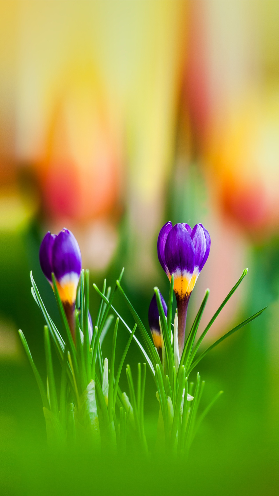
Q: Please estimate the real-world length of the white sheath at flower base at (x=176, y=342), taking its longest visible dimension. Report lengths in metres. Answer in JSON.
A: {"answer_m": 0.030}
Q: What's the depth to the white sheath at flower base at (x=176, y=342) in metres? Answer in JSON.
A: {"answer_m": 0.240}
